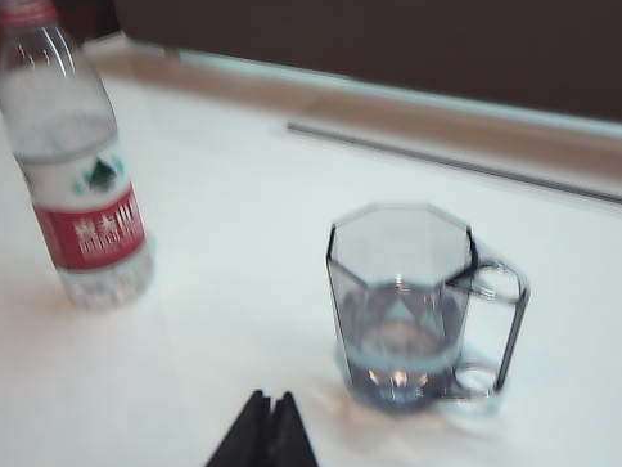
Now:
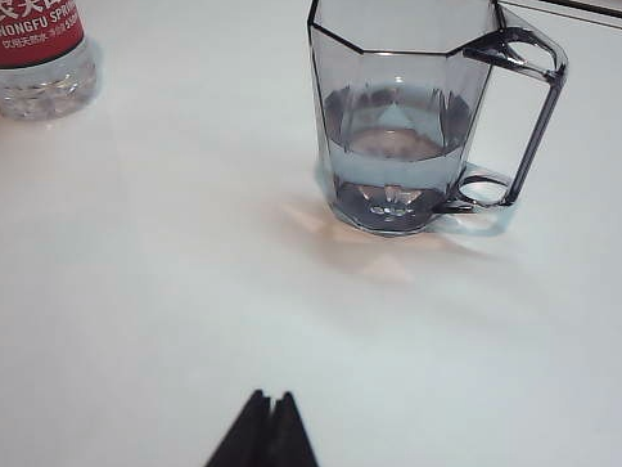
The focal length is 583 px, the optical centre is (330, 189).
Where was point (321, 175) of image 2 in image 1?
[339, 359]
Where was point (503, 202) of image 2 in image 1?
[492, 389]
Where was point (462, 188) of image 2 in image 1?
[457, 376]
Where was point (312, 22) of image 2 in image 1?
[330, 256]
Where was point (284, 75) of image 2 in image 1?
[308, 261]
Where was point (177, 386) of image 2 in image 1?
out of view
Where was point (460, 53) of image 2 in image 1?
[440, 283]
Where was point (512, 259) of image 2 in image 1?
[503, 440]
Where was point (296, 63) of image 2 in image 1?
[318, 249]
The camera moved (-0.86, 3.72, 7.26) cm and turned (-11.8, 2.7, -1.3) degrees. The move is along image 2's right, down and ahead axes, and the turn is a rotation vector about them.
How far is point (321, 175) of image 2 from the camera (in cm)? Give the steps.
Same point in image 1: (339, 359)
Lens distortion: small
Corrected for the turn = (339, 359) rotated by (11.8, -2.7, 1.3) degrees = (309, 234)
Disparity in y = 234 - 175 = 59 px
Pixels from centre = 234 - 189 = 45 px
Depth = (focal length * move down - pixels from centre * move ahead) / disparity = (583 * 3.72 - 45 * 7.26) / 59 = (2168.76 - 326.7) / 59 = 1842.06 / 59 = 31.2 cm
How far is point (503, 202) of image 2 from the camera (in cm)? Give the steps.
Same point in image 1: (492, 389)
Lens distortion: small
Corrected for the turn = (492, 389) rotated by (11.8, -2.7, 1.3) degrees = (453, 264)
Disparity in y = 264 - 202 = 62 px
Pixels from centre = 264 - 189 = 75 px
Depth = (focal length * move down - pixels from centre * move ahead) / disparity = (583 * 3.72 - 75 * 7.26) / 62 = (2168.76 - 544.5) / 62 = 1624.26 / 62 = 26.2 cm
